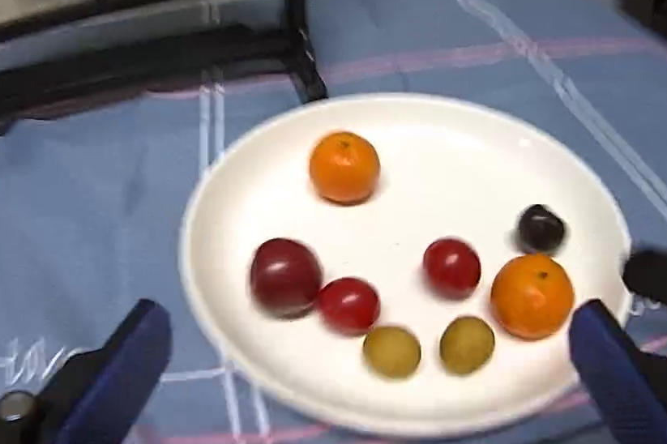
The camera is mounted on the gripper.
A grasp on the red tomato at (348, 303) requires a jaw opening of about 1.2 inches.
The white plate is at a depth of 13.7 inches.
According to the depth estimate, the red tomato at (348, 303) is 9.2 inches from the camera.
